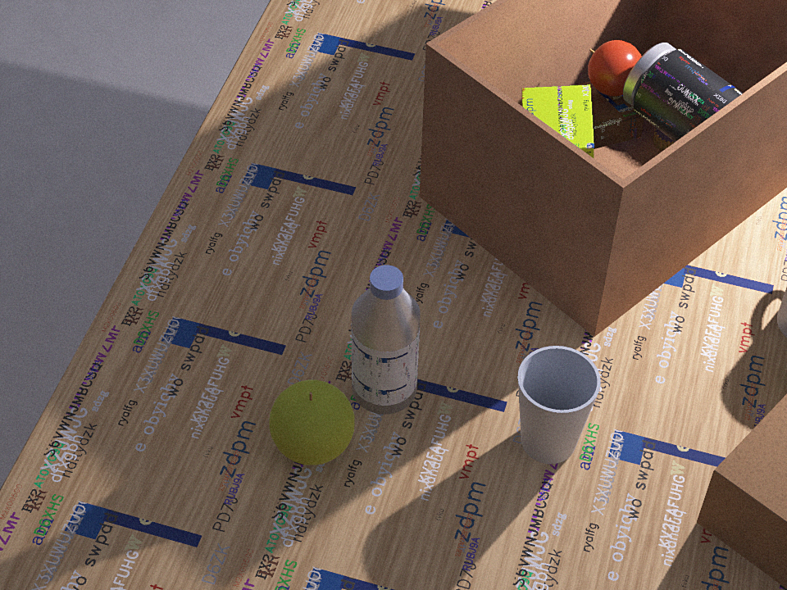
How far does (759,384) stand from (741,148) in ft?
0.77

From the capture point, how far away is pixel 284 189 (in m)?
1.66

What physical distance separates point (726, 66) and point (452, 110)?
39.7cm

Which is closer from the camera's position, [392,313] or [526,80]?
[392,313]

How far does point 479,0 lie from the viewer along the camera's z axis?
1.86 metres

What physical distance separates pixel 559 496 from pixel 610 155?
0.45 meters

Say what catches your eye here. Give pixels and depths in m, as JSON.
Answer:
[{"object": "bottle", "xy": [384, 343], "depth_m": 1.382}, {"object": "cup", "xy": [556, 390], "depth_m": 1.436}]

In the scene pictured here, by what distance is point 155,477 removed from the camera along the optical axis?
141.9 centimetres

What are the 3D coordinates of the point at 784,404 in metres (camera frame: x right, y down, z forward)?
(0.355, 0.100, 1.374)

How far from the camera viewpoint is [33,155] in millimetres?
2692

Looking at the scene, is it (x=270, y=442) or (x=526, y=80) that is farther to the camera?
(x=526, y=80)

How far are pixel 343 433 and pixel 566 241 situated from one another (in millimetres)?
294

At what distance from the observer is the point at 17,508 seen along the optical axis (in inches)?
54.95

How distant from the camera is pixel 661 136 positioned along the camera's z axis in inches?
66.57

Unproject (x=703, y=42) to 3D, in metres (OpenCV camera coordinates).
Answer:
(0.357, -0.291, 1.736)

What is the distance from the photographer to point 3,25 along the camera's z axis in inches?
114.55

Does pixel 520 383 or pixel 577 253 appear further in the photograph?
pixel 577 253

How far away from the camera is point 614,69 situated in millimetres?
1598
